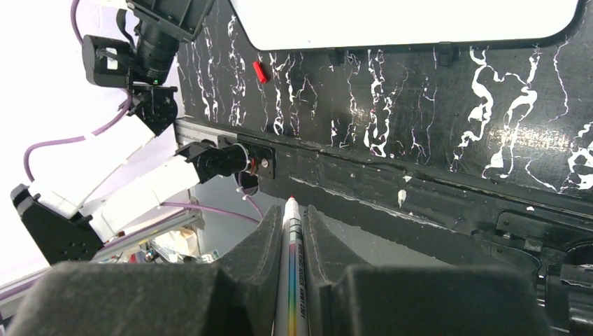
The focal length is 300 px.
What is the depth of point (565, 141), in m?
0.315
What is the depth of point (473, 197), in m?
0.393
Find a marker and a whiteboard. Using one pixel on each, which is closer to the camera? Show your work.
Marker: at (295, 314), depth ≈ 8.2 cm
Whiteboard: at (287, 24), depth ≈ 43.0 cm
Depths: 8.2 < 43.0
Answer: marker
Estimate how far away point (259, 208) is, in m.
0.727
